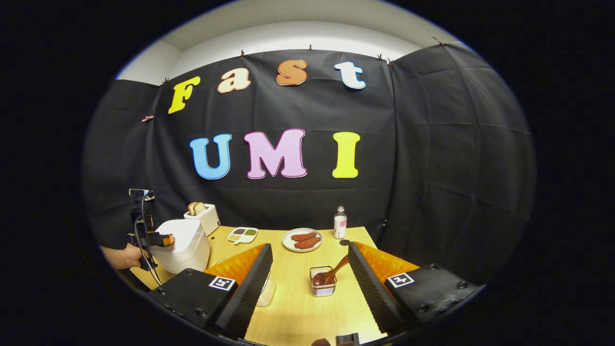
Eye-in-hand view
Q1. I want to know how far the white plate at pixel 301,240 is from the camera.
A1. 69.7 centimeters.

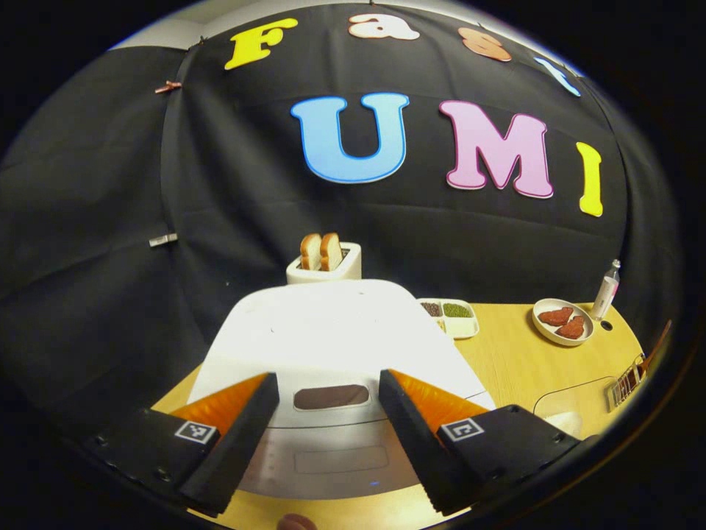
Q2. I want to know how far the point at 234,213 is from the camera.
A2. 66.7 centimeters.

